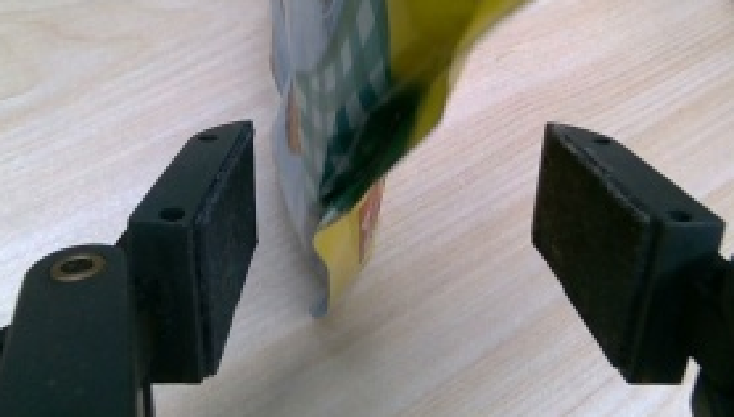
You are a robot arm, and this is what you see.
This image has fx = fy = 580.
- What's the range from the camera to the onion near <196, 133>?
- I can't answer that: there isn't an onion in the photo.
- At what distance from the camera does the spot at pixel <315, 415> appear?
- 13.4 cm
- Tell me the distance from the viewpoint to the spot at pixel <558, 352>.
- 15.1 cm
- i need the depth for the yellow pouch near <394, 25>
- 6.6 cm
